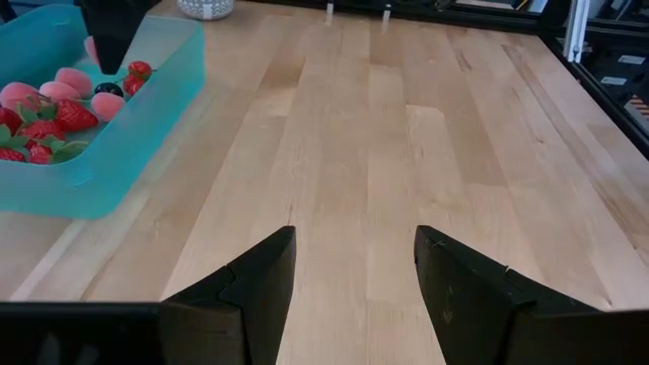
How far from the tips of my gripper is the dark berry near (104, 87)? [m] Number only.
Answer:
0.368
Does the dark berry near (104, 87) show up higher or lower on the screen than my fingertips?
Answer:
higher
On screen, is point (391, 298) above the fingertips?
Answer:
no
